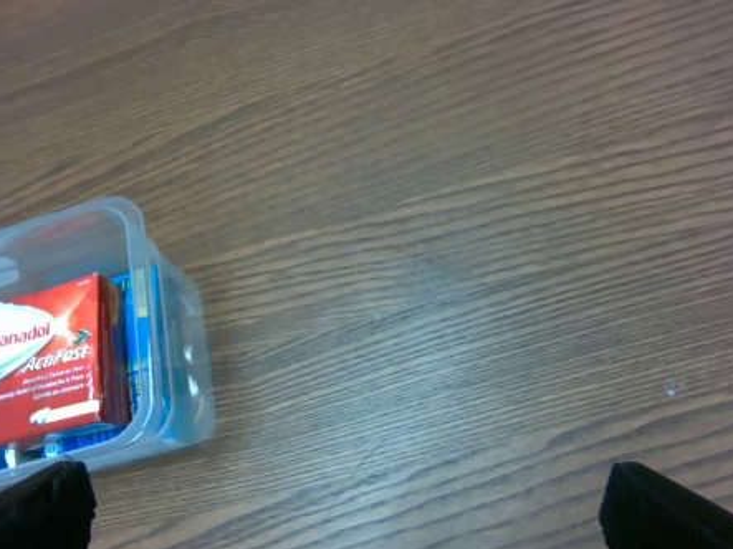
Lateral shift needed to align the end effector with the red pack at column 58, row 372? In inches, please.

Estimate: 6.0 in left.

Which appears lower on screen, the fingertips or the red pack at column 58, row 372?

The fingertips are lower in the camera image.

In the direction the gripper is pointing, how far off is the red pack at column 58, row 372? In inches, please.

6.8 in more.

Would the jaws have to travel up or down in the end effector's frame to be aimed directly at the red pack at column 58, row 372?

It's down.

